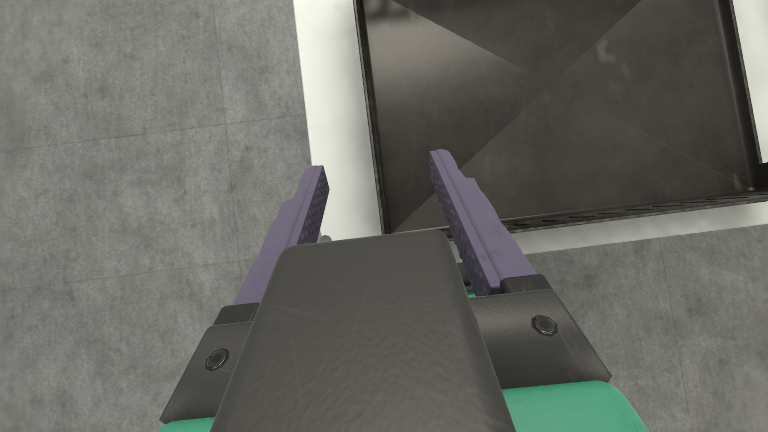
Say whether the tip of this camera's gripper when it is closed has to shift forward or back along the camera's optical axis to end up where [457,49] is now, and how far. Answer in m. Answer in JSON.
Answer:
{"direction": "forward", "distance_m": 0.096}

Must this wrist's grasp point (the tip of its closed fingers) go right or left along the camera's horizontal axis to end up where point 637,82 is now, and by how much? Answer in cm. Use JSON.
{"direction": "right", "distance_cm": 23.9}

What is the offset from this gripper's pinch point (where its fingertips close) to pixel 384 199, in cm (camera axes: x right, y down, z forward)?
(0.4, 1.2, 8.6)

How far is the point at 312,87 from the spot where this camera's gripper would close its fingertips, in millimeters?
150

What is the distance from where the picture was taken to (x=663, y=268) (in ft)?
3.290

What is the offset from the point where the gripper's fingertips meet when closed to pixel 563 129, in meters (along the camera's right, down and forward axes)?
(0.169, -0.053, 0.093)

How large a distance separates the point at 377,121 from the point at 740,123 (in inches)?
13.09

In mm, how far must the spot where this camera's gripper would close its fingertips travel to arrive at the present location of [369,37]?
170

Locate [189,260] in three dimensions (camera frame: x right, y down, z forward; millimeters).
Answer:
(-692, 158, 1003)

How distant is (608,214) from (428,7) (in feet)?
0.782

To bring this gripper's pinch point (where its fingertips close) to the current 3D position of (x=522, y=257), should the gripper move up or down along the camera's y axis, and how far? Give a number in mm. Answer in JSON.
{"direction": "down", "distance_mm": 39}

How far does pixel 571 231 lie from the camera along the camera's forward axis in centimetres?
25.9

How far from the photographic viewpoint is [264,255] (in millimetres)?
101

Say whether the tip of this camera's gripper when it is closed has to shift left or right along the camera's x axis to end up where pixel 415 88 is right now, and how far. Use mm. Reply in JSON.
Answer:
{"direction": "right", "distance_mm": 33}

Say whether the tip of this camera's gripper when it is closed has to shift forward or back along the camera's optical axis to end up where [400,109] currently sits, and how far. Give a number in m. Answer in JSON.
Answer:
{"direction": "forward", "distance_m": 0.093}

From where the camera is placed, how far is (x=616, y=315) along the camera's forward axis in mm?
995

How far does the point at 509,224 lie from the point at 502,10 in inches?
7.92

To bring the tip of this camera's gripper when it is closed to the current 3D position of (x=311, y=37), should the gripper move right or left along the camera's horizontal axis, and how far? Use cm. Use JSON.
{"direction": "left", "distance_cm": 6.5}

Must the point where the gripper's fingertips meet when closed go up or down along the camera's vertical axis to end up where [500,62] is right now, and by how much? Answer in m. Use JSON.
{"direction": "up", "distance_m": 0.116}

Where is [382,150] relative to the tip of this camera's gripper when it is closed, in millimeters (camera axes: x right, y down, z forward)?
(2, -33, 92)
